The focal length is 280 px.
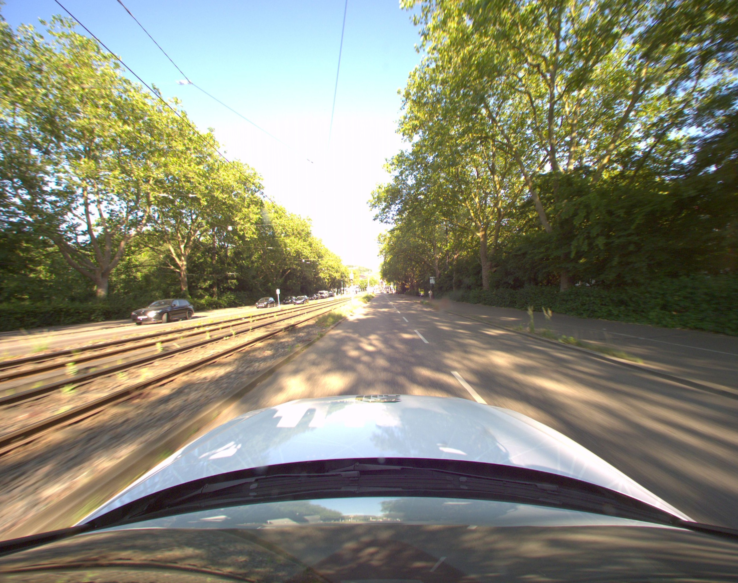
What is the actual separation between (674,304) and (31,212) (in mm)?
35969

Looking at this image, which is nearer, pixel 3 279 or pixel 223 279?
pixel 3 279

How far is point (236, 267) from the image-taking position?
132 ft

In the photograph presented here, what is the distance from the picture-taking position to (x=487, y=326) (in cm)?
1256

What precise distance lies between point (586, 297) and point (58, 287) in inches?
1258

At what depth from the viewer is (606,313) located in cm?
1154

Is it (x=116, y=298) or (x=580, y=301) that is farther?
(x=116, y=298)

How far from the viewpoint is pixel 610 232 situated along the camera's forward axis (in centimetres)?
1139

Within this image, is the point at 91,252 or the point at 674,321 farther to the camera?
the point at 91,252

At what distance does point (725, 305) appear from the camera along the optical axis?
25.1 ft

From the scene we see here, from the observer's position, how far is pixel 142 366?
611cm

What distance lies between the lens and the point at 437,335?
9982mm

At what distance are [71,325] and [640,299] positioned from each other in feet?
102

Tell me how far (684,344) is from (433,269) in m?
48.3

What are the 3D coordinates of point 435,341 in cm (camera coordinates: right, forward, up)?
(194, 873, -160)

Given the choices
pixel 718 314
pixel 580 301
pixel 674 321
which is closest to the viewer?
pixel 718 314

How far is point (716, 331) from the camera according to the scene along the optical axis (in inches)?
308

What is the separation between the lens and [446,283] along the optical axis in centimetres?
3963

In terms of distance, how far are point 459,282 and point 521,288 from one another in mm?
13987

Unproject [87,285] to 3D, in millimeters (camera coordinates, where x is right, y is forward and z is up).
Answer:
(-30323, 29173, 497)

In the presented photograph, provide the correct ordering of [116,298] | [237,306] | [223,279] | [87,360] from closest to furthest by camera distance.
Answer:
[87,360]
[116,298]
[223,279]
[237,306]

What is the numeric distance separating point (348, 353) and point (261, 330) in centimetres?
664

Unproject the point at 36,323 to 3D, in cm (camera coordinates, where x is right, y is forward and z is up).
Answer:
(-2028, 1660, -199)
